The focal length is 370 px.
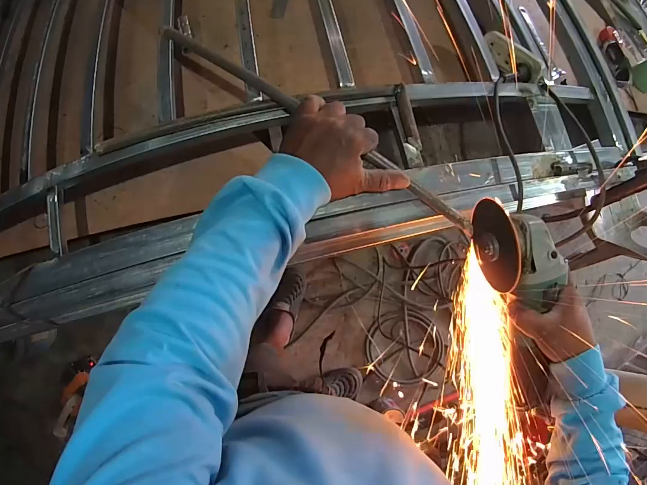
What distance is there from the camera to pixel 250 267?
1.007 feet

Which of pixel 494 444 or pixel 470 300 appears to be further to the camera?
pixel 494 444

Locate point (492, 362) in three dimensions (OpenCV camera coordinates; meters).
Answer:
(0.232, 0.168, 0.448)

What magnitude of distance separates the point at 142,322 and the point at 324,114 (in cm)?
27.2

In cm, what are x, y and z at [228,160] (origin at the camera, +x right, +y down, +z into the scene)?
(-13.6, -11.5, 49.4)

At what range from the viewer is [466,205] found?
42.0 centimetres

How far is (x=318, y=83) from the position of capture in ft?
1.73

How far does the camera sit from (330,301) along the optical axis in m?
1.22

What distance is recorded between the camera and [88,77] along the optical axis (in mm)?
399

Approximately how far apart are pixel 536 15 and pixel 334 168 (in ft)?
2.27

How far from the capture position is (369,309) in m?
1.23

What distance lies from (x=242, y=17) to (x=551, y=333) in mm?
559

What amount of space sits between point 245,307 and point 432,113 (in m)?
0.50

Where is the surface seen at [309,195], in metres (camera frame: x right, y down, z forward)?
(-0.014, -0.046, 0.362)

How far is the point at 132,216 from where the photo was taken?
48.9cm

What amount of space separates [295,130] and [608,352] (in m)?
1.77

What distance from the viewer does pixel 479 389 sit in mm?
468

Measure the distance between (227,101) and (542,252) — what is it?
47.1 cm

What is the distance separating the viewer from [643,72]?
606 mm
